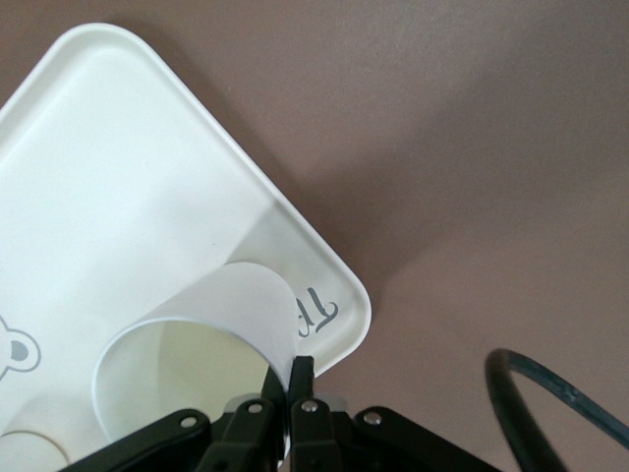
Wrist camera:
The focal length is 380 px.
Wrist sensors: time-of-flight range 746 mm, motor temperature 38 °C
Prompt: distance from camera to the tray located at 128,178, in centimetres? Round it.
Response: 21 centimeters

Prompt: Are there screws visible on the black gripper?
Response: Yes, several screws can be seen on the gripper.

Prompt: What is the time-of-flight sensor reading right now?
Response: It reads 746 mm.

Prompt: Say whether pixel 538,147 is located less than 10 centimeters from the camera that shot this.
Response: No

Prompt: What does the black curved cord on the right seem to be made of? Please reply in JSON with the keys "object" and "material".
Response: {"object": "black curved cord", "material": "rubber or plastic"}

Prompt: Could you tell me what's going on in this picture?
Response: A black gripper is at a white cup over a white tray with grey printed designs, on a brownish surface with a dark cord off to the right.

Prompt: Estimate the camera's range to the cup located at 196,334. I need it in centimetres. Round it.
Response: 21 centimeters

